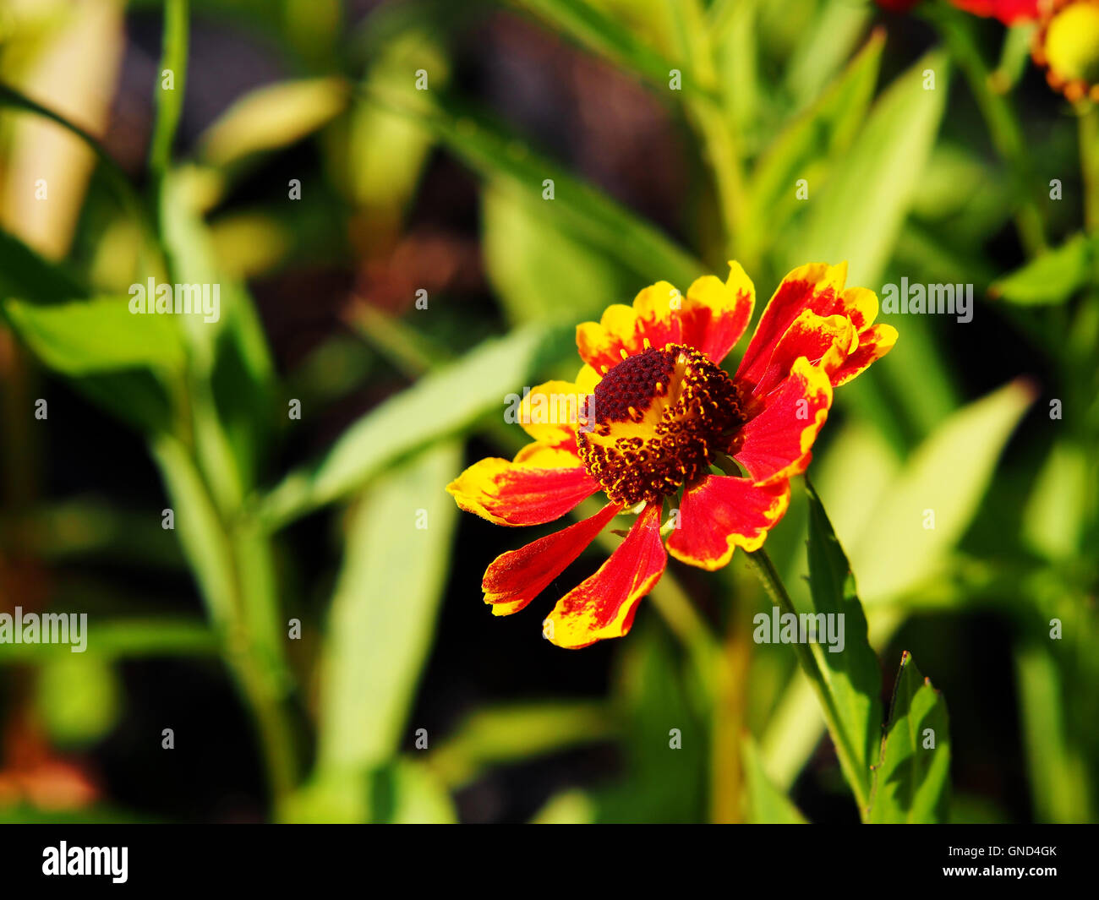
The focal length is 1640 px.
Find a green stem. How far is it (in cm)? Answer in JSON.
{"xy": [811, 673], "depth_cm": 15.9}
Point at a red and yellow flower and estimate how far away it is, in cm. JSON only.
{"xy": [671, 438], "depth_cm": 17.6}
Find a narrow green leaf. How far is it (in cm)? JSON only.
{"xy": [567, 193], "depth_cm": 24.1}
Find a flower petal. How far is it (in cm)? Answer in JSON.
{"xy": [521, 490], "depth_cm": 18.6}
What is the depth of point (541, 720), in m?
0.302
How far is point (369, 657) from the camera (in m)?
0.273
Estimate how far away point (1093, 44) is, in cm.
20.0
